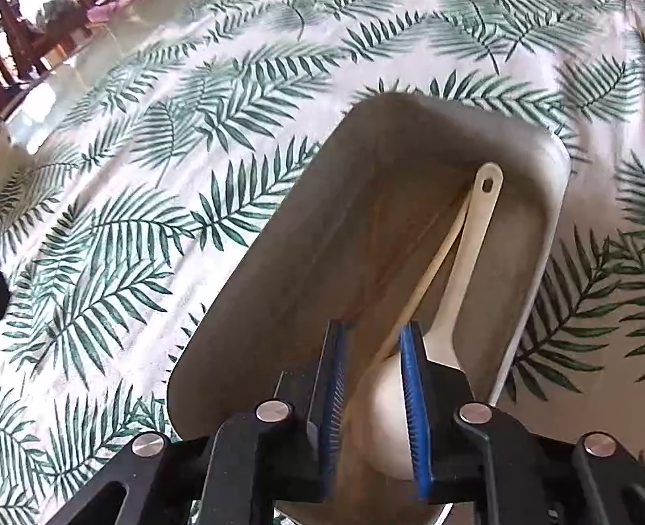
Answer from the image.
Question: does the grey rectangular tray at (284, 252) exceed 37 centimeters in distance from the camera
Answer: No

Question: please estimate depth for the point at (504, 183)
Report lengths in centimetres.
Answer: 21.7

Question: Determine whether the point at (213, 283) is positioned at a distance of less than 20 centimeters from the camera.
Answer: No

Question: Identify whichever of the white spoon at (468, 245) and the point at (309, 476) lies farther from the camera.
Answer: white spoon at (468, 245)

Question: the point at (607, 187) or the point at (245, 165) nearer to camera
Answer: point at (607, 187)

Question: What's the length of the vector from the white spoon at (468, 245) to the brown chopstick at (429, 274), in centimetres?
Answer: 2.7

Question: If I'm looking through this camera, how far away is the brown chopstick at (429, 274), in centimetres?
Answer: 21.1

